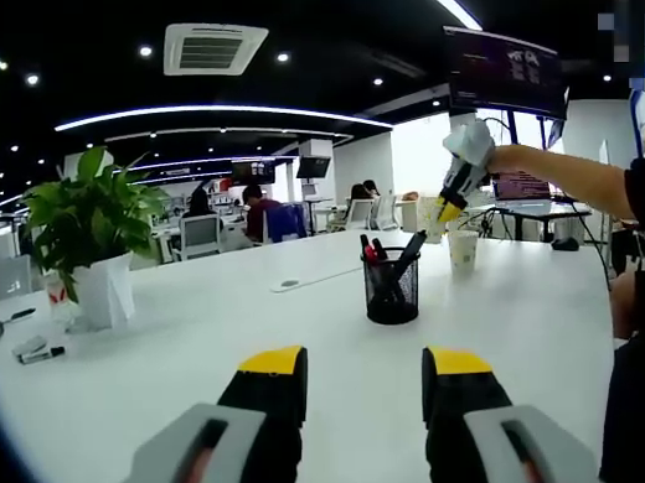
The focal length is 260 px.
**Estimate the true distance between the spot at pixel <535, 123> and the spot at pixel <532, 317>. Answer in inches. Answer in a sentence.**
Between the spot at pixel <535, 123> and the spot at pixel <532, 317>, the distance is 170 in.

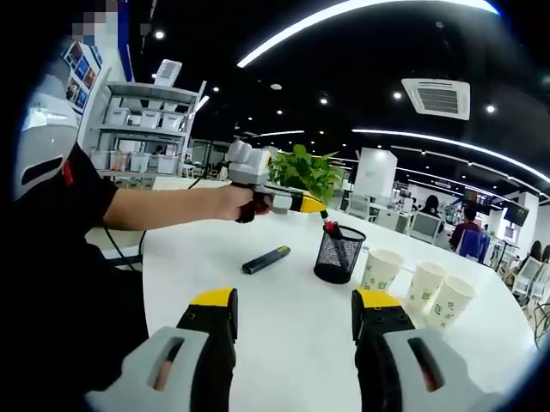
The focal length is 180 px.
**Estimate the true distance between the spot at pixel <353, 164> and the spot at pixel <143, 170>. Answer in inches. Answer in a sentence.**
Between the spot at pixel <353, 164> and the spot at pixel <143, 170>, the distance is 202 in.

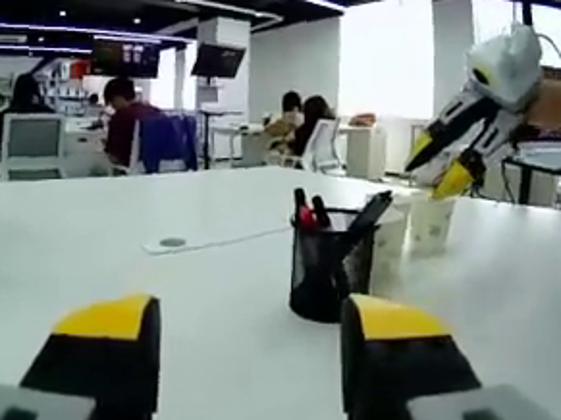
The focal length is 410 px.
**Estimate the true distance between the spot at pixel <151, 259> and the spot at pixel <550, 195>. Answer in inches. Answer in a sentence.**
Between the spot at pixel <151, 259> and the spot at pixel <550, 195>, the distance is 124 in.

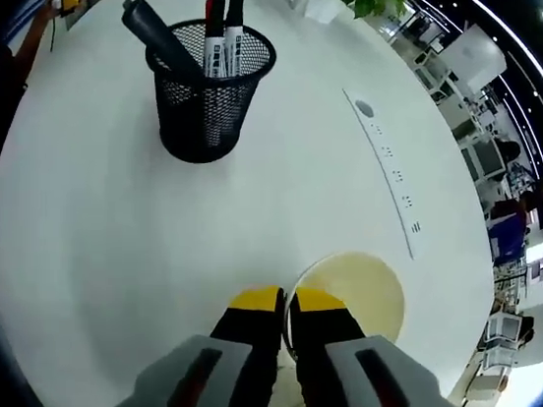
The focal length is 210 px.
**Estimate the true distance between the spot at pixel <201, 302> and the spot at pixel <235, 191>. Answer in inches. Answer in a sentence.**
Between the spot at pixel <201, 302> and the spot at pixel <235, 191>, the distance is 4 in.

